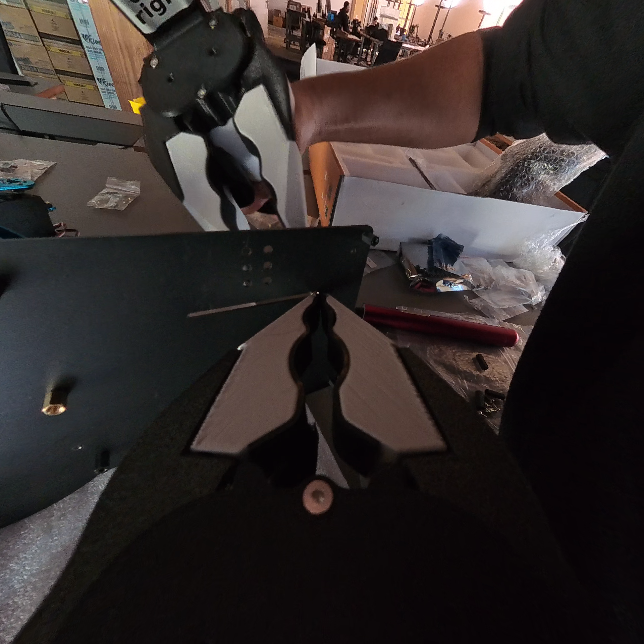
the brass standoff at pixel column 54, row 400 camera depth	0.109 meters.
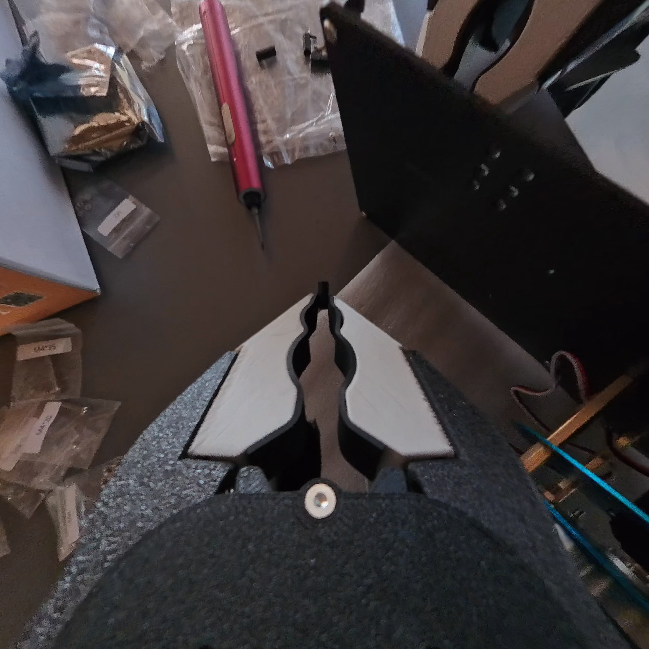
the red screwdriver at pixel column 233, row 105 camera depth	0.191 meters.
